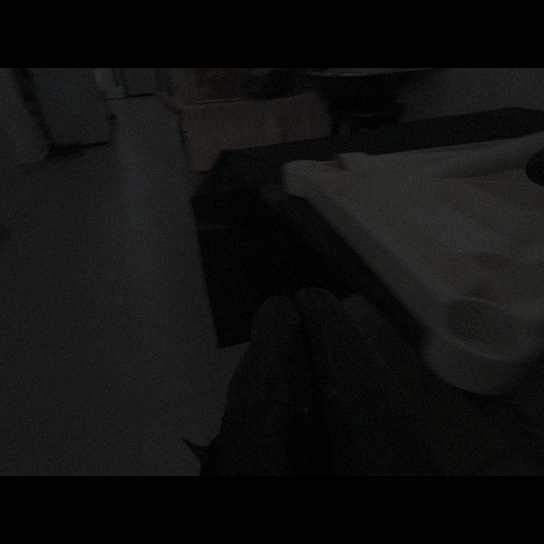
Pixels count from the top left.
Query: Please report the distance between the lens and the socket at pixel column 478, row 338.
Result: 243 mm
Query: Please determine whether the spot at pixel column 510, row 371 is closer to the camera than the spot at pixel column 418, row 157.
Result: Yes
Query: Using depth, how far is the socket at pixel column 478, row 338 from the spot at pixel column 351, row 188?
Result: 295 mm
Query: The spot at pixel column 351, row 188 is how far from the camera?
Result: 487 mm
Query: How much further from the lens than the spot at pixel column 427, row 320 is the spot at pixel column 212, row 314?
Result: 729 mm
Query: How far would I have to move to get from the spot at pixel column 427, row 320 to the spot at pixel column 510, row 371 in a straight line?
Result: 72 mm
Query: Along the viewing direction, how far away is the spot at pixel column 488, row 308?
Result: 251 mm
